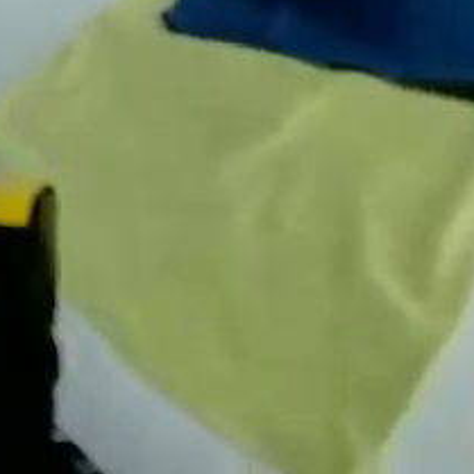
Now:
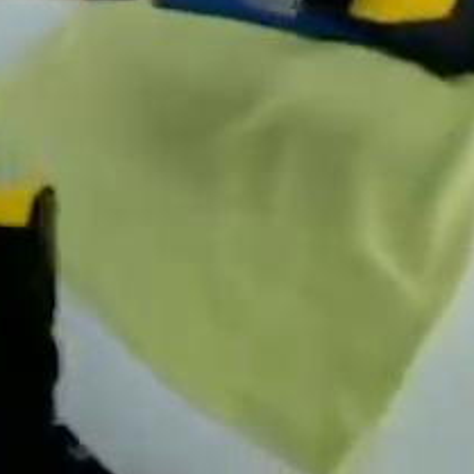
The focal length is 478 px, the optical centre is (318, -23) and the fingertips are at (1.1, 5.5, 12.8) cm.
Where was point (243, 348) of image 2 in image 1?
[249, 366]
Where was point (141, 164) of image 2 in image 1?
[149, 183]
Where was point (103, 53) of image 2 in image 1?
[111, 73]
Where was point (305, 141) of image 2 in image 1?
[313, 165]
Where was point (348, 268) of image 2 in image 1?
[354, 289]
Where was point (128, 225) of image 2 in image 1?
[133, 243]
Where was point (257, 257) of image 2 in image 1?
[264, 278]
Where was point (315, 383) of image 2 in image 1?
[319, 402]
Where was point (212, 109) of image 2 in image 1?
[220, 131]
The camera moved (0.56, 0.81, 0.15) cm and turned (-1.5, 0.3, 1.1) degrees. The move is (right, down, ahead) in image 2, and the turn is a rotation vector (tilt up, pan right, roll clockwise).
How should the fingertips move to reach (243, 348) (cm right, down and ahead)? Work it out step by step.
Same point in image 1: (249, 366)
Lens distortion: too large to triangulate
Estimated depth ≈ 16.3 cm
Right of the camera ≈ -3.3 cm
Down from the camera ≈ 16.4 cm
From the fingertips = (right, down, depth) − fingertips = (-3.3, 16.4, 16.3) − (1.1, 5.5, 12.8) = (-4.4, 10.9, 3.5) cm
Is that point where the fingertips would close? no
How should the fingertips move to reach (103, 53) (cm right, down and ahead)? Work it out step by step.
Same point in image 1: (111, 73)
Lens distortion: noticeable, but triangulation still works here
Corrected for the turn = (111, 73) rotated by (1.5, -0.3, -1.1) degrees = (111, 64)
Disparity in y = 64 − 53 = 11 px
Pixels from centre = 64 − (-23) = 87 px
Depth = (focal length × move down − pixels from centre × move ahead) ÷ disparity = (478 × 0.81 − 87 × 0.15) ÷ 11 = (387.18 − 13.05) ÷ 11 = 374.13 ÷ 11 = 34.0 cm
Right of the camera ≈ -16.6 cm
Down from the camera ≈ 5.9 cm
From the fingertips = (right, down, depth) − fingertips = (-16.6, 5.9, 34.0) − (1.1, 5.5, 12.8) = (-17.7, 0.4, 21.2) cm
Is that point where the fingertips would close? no
